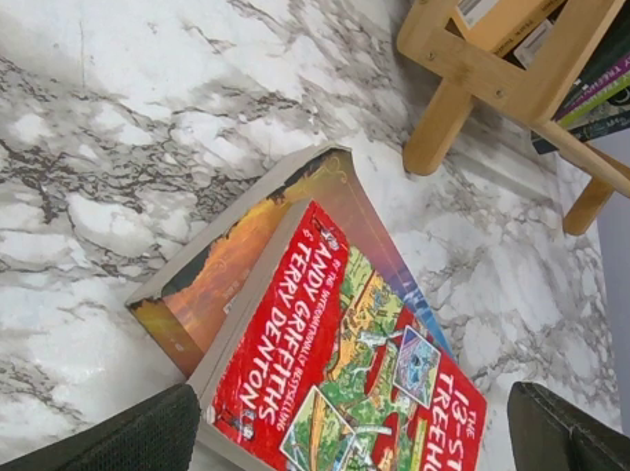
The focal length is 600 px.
How far in the gripper's pointing direction does the book at (343, 406) lie beyond the fingertips?
(A) 15.5 cm (B) 3.9 cm (C) 30.8 cm (D) 7.8 cm
D
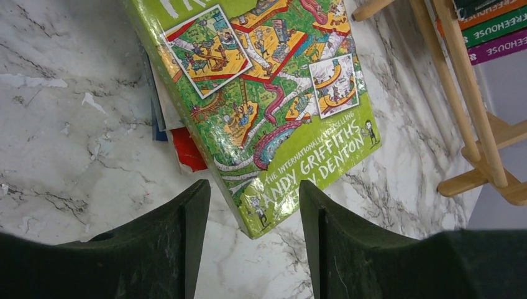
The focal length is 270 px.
How far in the gripper's pointing direction does the purple cover at (508, 45) lie beyond the fingertips?
(A) 4.7 cm (B) 9.9 cm (C) 20.8 cm (D) 43.6 cm
C
